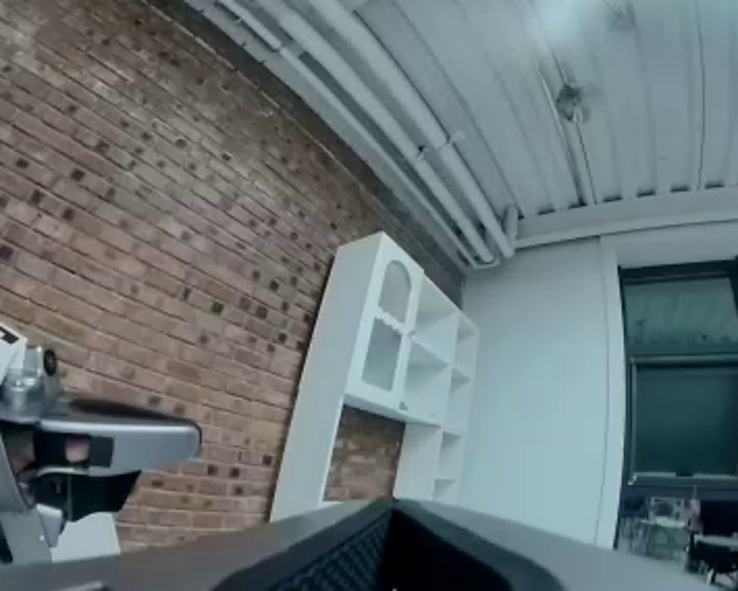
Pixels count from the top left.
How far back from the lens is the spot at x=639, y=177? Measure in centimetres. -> 150.5 centimetres
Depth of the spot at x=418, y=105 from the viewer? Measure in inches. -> 51.3 inches
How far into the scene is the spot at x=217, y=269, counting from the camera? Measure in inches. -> 40.5 inches
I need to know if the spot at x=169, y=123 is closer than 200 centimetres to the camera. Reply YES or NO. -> YES
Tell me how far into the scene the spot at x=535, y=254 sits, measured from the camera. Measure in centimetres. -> 208.8 centimetres
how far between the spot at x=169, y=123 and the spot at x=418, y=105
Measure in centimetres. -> 97.0 centimetres
